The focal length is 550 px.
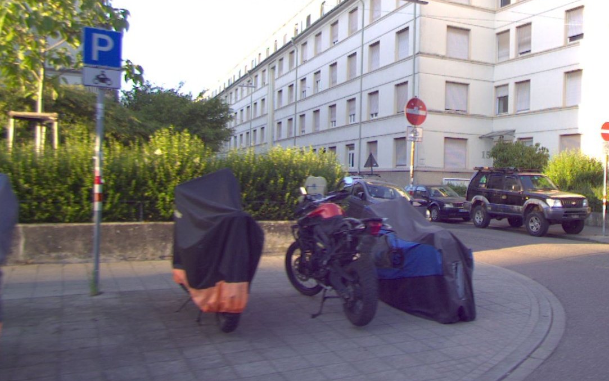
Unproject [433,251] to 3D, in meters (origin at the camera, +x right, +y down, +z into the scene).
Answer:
(1.38, 0.63, 5.83)

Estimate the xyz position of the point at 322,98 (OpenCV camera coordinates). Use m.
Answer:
(1.48, -6.90, 43.38)

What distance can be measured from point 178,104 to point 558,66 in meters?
18.6

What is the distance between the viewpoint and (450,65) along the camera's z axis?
99.5 ft

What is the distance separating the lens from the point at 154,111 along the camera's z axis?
20.4 m

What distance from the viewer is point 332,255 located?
613 centimetres

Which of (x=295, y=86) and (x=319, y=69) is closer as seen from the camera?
(x=319, y=69)

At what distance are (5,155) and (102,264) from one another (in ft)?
6.77

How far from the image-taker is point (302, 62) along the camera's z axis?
48.1 metres

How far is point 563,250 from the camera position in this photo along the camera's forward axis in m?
11.2

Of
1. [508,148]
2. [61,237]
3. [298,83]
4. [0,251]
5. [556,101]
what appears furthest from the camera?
[298,83]

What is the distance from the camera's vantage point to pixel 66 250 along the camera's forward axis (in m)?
8.96

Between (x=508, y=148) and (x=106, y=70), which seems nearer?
(x=106, y=70)

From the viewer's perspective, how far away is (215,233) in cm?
503

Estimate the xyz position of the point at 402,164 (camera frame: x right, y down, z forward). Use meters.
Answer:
(5.58, -1.42, 30.90)

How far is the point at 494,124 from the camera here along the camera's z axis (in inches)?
1215

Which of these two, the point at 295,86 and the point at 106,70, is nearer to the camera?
the point at 106,70

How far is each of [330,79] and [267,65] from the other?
18.7 m

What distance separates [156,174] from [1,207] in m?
4.89

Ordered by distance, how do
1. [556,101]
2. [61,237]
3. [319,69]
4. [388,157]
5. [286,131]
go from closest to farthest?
1. [61,237]
2. [556,101]
3. [388,157]
4. [319,69]
5. [286,131]

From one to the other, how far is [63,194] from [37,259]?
3.18 feet

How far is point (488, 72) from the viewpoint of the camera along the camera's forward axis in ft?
102

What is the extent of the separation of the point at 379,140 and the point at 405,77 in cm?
459
